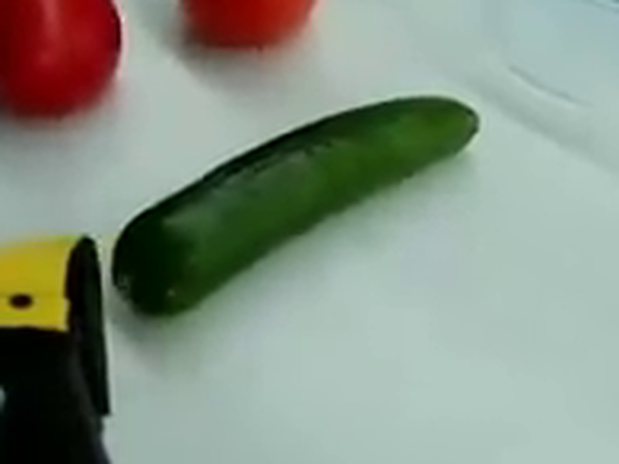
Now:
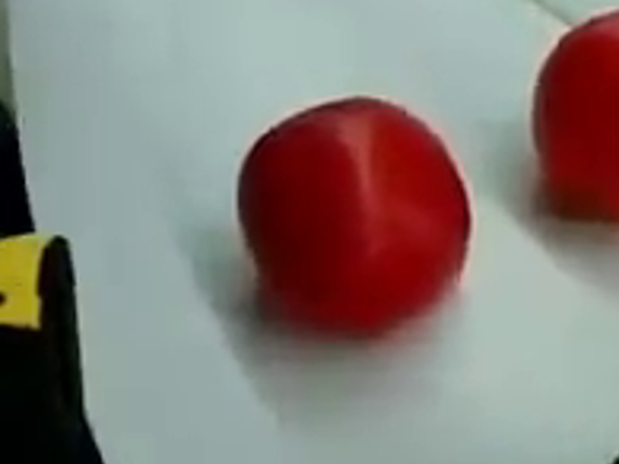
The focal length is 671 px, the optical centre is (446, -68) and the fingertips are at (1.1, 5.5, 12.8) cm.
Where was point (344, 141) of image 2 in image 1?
out of view
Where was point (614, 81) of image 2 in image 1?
out of view
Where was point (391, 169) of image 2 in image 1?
out of view
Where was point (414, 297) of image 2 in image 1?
[81, 85]
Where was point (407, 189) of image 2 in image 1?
[76, 8]
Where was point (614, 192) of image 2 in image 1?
[227, 22]
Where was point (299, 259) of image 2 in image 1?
[3, 54]
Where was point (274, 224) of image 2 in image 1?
out of view
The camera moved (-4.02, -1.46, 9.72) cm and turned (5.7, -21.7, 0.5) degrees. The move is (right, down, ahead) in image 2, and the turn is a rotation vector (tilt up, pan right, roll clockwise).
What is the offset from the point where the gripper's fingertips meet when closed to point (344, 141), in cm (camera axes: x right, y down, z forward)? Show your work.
Match in image 1: out of view, so can't triangulate
Depth by eye ≈ 16.9 cm
Right of the camera ≈ -2.7 cm
Down from the camera ≈ 5.5 cm
From the fingertips = (right, down, depth) - fingertips = (-2.7, 5.5, 16.9) - (1.1, 5.5, 12.8) = (-3.8, 0.0, 4.1) cm
Between the fingers? no
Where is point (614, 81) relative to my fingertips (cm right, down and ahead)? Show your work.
Match in image 1: out of view, so can't triangulate
Depth by eye ≈ 20.7 cm
Right of the camera ≈ 5.4 cm
Down from the camera ≈ 4.8 cm
From the fingertips = (right, down, depth) - fingertips = (5.4, 4.8, 20.7) - (1.1, 5.5, 12.8) = (4.3, -0.7, 7.9) cm
Between the fingers? no
